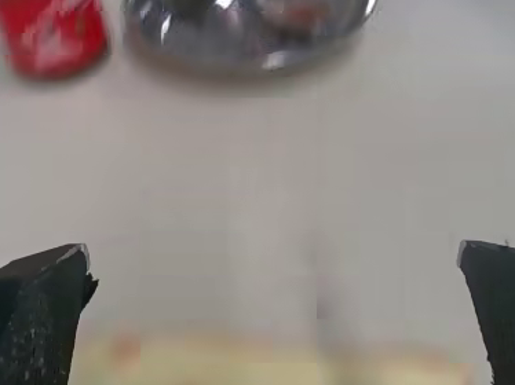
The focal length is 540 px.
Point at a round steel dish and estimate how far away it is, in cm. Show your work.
Location: (226, 37)
Opposite edges: (124, 4), (375, 4)
Size in pixels = 375 - 124 = 251 px
Actual size ≈ 14.0 cm
Depth = focal length * actual size / size in pixels = 540 * 14.0 / 251 = 30.1 cm
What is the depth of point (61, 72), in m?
0.299
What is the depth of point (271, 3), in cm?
32.7
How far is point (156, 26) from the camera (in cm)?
30.1
